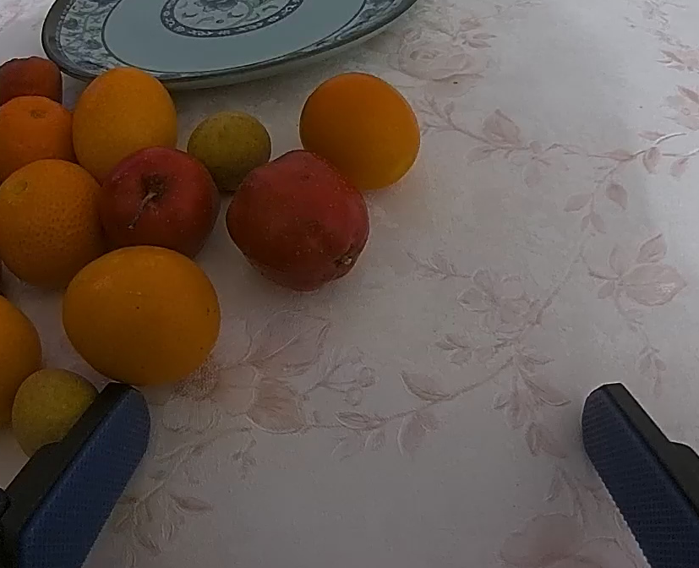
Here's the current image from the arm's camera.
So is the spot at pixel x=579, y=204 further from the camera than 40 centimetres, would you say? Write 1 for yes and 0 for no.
0

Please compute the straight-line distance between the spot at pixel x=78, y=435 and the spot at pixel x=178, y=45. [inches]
6.5 inches

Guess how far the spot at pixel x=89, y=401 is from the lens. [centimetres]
10.0 centimetres

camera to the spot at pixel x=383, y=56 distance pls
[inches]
7.4 inches

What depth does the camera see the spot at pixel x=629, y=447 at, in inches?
3.4 inches

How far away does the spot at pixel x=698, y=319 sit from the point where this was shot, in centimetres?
12.3 centimetres

